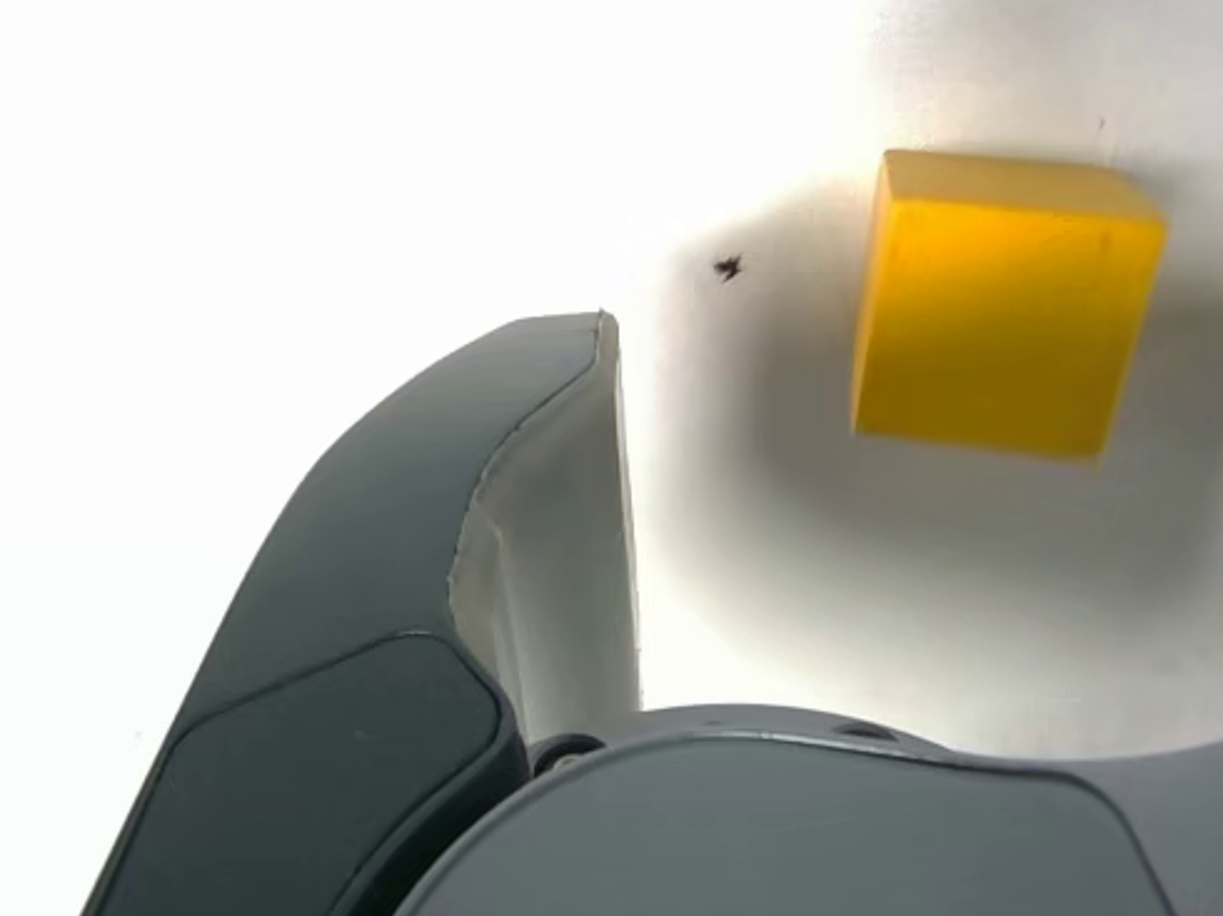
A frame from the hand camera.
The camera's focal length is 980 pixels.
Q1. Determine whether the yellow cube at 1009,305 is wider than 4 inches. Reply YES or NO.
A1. NO.

